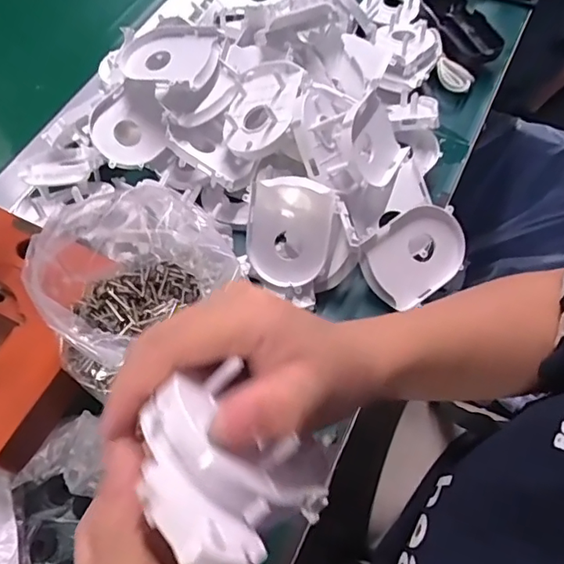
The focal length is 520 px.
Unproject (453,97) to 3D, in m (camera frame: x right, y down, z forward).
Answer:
(0.171, -0.183, 0.551)

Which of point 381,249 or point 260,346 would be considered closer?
point 260,346

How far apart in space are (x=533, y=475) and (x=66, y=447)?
26.3 centimetres

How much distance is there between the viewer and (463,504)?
27.7 centimetres

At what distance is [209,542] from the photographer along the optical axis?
0.474 feet

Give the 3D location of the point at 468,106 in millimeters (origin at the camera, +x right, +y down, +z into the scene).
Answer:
(187, -174, 552)

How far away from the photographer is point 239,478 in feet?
0.540

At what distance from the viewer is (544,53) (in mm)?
1107

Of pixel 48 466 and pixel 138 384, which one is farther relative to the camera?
pixel 48 466

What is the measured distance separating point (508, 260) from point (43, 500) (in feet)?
2.579

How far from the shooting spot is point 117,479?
6.86 inches

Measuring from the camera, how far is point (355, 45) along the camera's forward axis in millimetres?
484

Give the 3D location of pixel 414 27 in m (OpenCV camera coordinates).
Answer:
(0.135, -0.259, 0.566)

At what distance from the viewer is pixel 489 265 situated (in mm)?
909

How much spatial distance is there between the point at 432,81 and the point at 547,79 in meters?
0.797

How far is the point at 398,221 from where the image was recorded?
0.420 m

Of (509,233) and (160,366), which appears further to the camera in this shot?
(509,233)

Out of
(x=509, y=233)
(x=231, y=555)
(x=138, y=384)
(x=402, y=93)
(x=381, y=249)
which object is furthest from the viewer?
(x=509, y=233)

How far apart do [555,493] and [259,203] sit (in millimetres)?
276

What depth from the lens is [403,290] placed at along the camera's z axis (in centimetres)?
42.2

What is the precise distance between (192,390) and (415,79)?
0.444 meters

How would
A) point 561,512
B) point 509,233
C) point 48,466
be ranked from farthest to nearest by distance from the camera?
point 509,233
point 48,466
point 561,512

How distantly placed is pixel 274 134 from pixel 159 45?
5.56 inches
